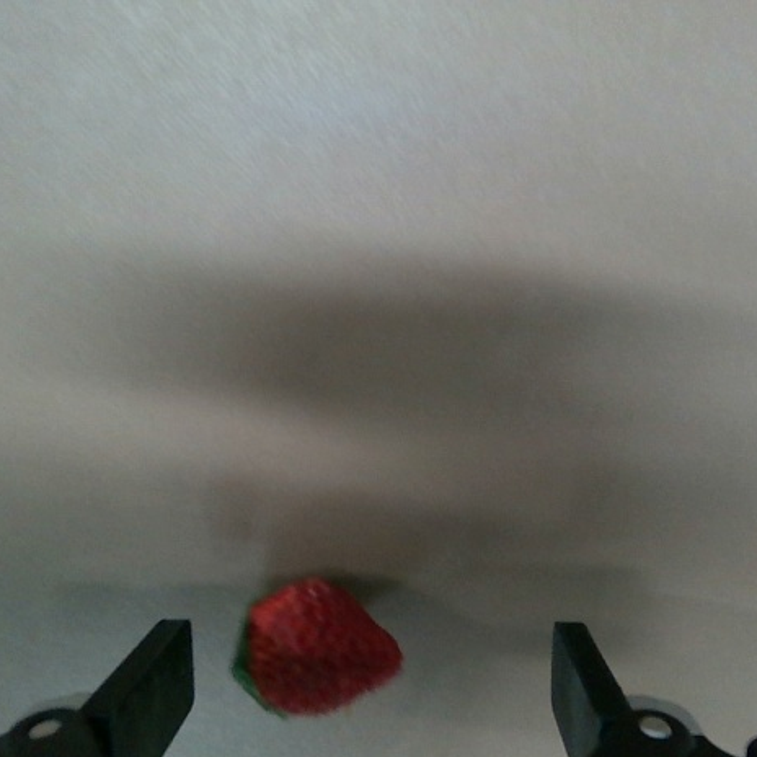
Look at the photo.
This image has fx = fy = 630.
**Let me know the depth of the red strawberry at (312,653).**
About 13.8 cm.

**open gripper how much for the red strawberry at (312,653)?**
It measures about 3.0 cm.

